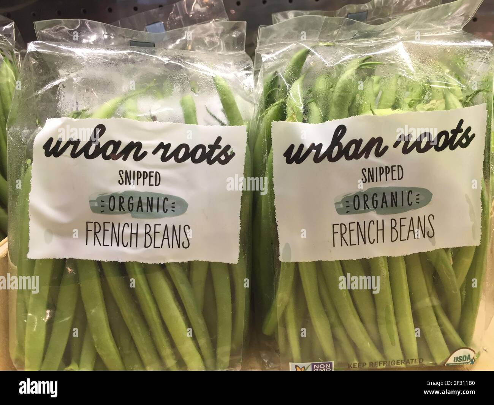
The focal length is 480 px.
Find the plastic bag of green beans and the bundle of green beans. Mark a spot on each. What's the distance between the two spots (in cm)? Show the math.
Plastic bag of green beans: at (132, 205), depth ≈ 29.7 cm
Bundle of green beans: at (139, 305), depth ≈ 30.5 cm
Gap in the image plane ≈ 6.5 cm
Depth gap = 30.5 - 29.7 = 0.8 cm
Straight-line distance = sqrt(gap in the image plane^2 + depth gap^2) = sqrt(6.5^2 + 0.8^2) = 6.5 cm
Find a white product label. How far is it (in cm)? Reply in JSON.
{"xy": [136, 191], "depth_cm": 29.7}
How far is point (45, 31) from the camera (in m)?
0.35
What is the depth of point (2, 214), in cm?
37.2
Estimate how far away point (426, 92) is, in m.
0.31
